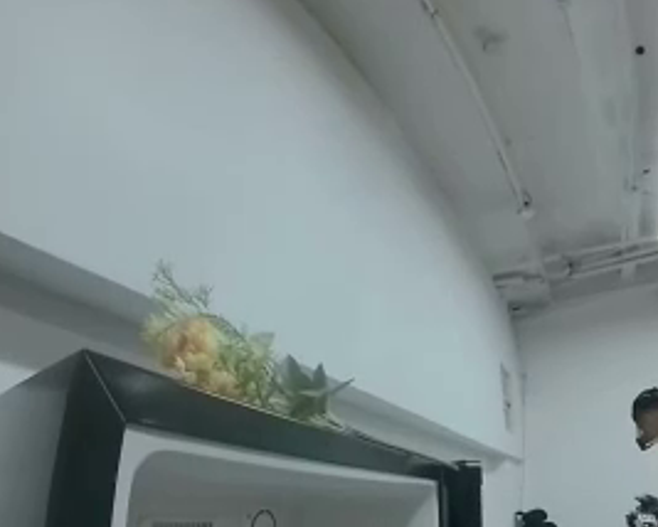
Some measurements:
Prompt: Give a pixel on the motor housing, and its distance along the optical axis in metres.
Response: This photo doesn't show any motor housing.

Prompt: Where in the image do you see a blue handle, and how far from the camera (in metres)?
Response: This image doesn't seem to have a blue handle in it.

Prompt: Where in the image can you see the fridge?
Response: (52,483)

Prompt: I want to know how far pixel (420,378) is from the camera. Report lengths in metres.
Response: 1.41m

